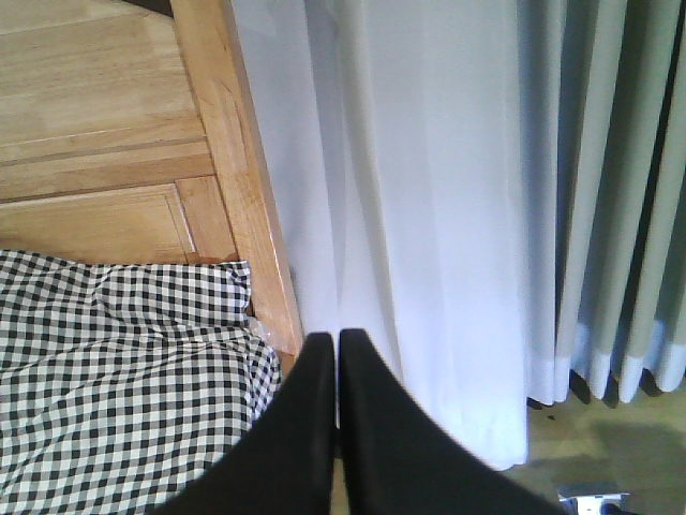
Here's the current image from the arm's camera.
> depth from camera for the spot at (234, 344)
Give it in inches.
30.5
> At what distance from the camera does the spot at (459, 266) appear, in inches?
36.3
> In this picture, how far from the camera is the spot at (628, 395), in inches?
46.7
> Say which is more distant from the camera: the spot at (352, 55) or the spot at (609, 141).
spot at (609, 141)
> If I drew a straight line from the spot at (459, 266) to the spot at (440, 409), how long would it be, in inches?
11.3
